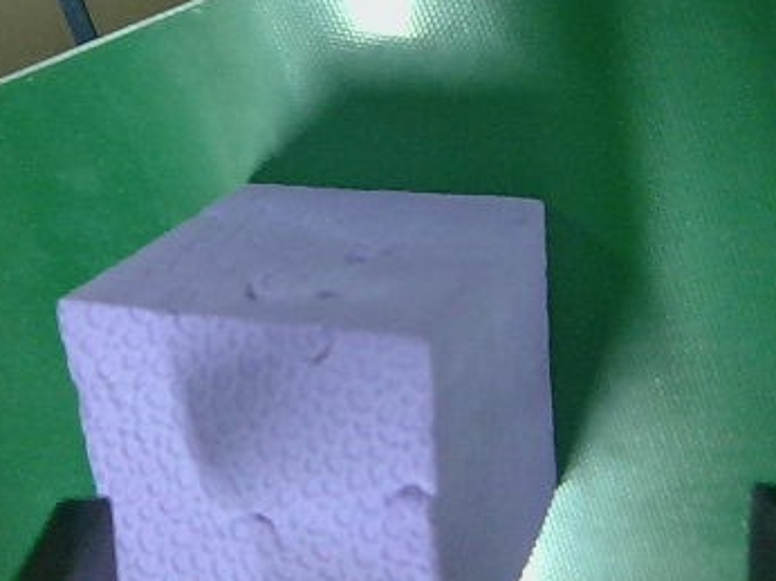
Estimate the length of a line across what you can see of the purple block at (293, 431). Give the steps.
Real span ≈ 8.1 cm
Opposite edges: (84, 431), (552, 431)
Span in the image = 552 − 84 = 468 px
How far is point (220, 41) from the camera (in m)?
0.198
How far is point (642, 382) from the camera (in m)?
0.181
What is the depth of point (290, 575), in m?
0.158
